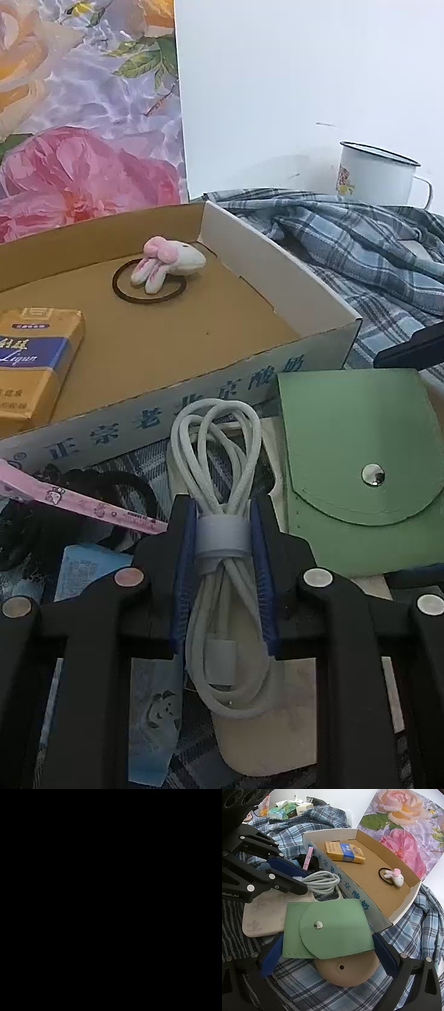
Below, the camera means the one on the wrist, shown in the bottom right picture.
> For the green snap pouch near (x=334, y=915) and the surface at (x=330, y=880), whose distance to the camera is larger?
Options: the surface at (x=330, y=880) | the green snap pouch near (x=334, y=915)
the surface at (x=330, y=880)
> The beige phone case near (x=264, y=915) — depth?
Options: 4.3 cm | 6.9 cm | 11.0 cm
11.0 cm
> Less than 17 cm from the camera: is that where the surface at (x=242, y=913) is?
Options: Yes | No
Yes
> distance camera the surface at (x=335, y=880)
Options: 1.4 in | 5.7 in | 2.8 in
5.7 in
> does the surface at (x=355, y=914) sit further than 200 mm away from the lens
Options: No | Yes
No
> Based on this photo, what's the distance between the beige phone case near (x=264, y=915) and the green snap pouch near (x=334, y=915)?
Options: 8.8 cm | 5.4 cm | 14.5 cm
8.8 cm
